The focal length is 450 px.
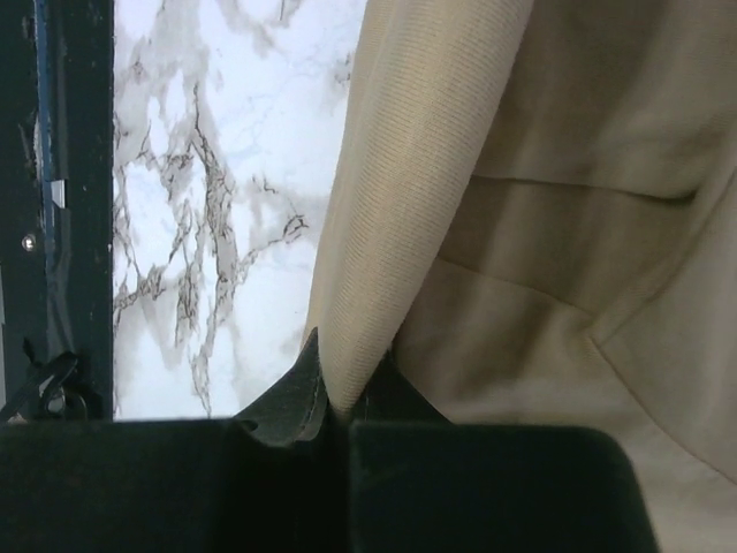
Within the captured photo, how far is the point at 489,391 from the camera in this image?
0.147 m

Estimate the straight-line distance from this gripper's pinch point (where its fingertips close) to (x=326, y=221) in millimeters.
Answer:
49

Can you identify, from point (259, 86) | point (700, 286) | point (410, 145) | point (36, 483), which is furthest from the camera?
point (259, 86)

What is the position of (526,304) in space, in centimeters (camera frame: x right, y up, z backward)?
(4.8, -0.8, -14.0)

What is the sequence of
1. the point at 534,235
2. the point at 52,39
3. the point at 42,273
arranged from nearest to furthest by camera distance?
the point at 534,235
the point at 52,39
the point at 42,273

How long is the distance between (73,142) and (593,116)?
0.865 feet

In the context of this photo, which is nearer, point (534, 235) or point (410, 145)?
point (410, 145)

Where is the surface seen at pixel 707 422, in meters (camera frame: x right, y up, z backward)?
(0.087, -0.037, -0.116)

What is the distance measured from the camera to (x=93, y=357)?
276 mm

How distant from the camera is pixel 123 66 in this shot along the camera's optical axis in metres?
0.219

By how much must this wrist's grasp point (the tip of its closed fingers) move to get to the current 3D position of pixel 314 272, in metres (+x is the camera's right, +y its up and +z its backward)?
(-0.017, 0.022, -0.032)

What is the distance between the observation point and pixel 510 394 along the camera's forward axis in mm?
144

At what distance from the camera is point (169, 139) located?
0.211 m

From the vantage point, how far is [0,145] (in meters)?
0.284

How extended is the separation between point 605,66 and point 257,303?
15.4 centimetres

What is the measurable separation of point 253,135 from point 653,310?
15.6 centimetres

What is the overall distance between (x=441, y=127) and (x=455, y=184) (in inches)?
0.41

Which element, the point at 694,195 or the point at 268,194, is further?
the point at 268,194

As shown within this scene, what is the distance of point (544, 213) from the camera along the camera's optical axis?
0.134 m

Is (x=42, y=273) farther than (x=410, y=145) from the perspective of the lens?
Yes

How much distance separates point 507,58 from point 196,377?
0.209m

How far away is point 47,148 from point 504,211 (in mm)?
267

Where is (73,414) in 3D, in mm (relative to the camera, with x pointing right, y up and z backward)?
(-194, -88, -291)

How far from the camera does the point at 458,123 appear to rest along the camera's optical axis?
0.076 metres

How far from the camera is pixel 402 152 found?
7.8cm

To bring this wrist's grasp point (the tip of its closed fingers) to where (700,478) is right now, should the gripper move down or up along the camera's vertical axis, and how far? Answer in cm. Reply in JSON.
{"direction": "down", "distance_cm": 3.5}

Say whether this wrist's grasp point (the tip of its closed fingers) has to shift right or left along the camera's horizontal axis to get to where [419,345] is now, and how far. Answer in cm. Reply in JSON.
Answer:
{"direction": "right", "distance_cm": 2.3}
